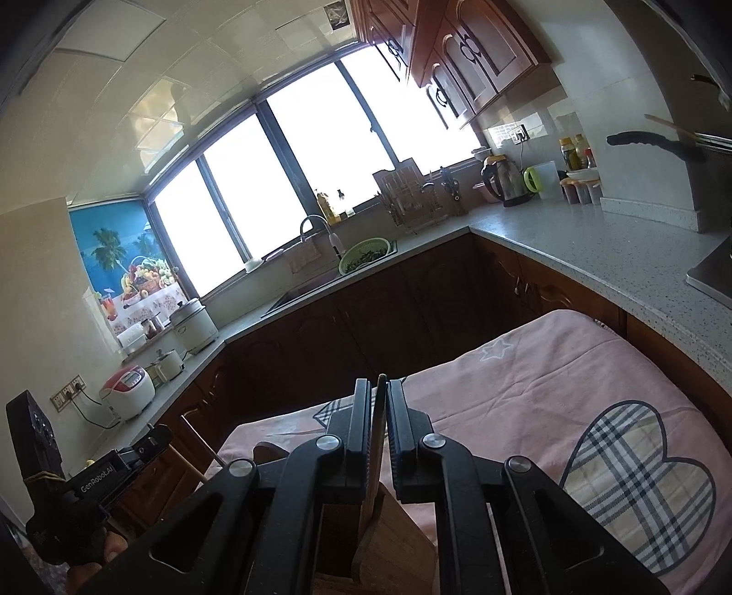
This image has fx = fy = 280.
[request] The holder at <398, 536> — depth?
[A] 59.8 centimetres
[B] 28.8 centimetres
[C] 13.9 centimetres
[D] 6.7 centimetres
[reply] C
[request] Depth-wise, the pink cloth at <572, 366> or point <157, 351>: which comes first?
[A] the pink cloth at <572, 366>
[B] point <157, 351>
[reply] A
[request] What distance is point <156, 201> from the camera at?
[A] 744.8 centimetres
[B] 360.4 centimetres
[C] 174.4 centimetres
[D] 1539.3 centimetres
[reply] C
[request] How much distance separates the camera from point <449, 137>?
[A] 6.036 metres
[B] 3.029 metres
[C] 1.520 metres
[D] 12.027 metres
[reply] C
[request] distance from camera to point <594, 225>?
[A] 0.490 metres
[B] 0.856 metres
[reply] A
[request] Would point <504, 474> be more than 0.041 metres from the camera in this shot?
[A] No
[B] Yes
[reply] B
